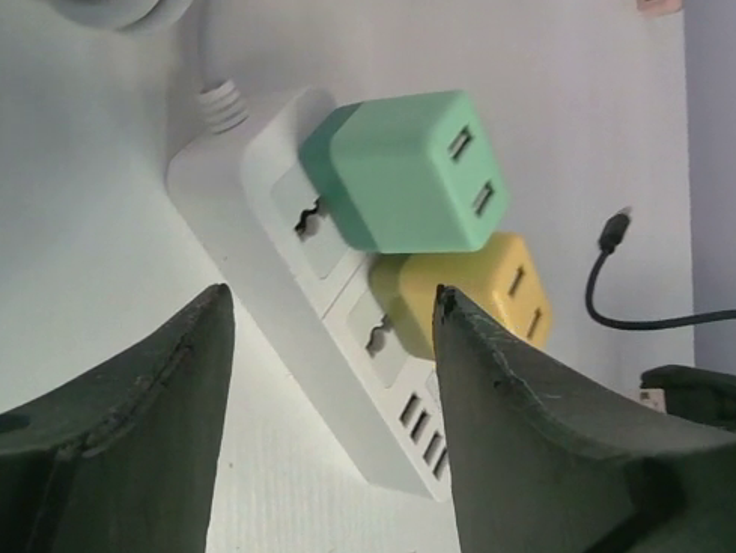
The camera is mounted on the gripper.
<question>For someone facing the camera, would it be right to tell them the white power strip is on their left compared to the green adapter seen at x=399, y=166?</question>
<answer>no</answer>
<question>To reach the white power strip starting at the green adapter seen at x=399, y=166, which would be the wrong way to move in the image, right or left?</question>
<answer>right</answer>
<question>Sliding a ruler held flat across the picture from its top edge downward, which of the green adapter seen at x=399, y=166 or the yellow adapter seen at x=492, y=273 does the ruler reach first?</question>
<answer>the green adapter</answer>
